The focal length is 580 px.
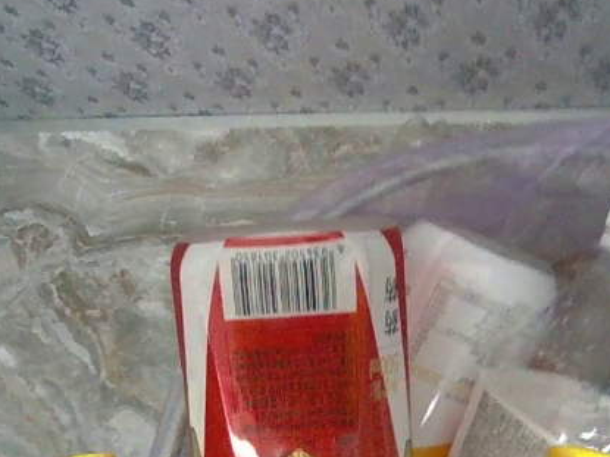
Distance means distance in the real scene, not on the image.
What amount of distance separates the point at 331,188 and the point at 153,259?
14.79 inches

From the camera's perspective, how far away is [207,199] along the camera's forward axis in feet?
1.88

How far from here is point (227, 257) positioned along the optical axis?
0.453 feet

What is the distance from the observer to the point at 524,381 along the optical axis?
16.4 cm

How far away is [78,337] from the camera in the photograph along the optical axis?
54.3 centimetres

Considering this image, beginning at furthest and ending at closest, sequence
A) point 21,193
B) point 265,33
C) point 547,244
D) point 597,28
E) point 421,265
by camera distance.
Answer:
point 21,193 > point 265,33 > point 597,28 > point 547,244 > point 421,265

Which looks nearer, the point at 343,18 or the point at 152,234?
the point at 343,18

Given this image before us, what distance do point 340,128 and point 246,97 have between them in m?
0.10

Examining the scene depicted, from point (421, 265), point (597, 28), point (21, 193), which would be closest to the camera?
point (421, 265)

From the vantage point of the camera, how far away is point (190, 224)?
0.57 metres

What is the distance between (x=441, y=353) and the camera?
0.662 ft

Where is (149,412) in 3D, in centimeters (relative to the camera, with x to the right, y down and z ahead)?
(-13.6, 16.1, 49.7)

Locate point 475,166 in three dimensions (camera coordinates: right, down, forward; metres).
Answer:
(0.064, -0.023, 0.215)

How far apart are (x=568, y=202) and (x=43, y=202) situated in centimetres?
55.4

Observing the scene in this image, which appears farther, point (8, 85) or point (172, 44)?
point (8, 85)

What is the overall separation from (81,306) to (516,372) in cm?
47.9

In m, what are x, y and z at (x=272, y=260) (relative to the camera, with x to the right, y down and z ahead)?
(-0.008, 0.008, 0.136)

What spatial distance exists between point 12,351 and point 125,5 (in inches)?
13.35

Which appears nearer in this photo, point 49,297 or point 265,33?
point 265,33

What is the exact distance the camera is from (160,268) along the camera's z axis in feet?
1.82

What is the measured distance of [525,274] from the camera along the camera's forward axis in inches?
7.72

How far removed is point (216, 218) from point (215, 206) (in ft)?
0.04

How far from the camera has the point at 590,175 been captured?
204 millimetres
